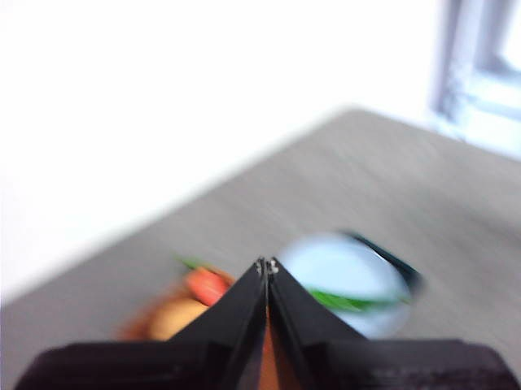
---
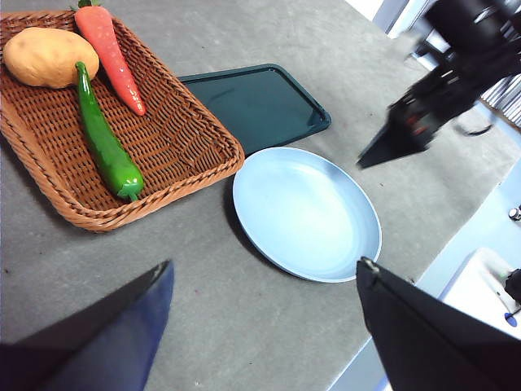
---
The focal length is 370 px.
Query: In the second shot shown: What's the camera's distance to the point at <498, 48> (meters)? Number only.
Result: 0.341
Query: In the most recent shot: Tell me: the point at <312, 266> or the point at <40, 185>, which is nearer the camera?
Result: point at <40, 185>
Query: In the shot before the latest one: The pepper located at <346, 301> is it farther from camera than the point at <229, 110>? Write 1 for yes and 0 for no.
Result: 0
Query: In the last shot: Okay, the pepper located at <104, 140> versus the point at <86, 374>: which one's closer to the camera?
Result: point at <86, 374>
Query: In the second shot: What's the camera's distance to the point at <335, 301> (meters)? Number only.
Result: 0.414
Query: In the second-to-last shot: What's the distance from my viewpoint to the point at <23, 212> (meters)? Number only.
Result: 0.655
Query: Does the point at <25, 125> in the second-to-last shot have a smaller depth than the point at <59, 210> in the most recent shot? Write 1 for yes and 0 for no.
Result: 0
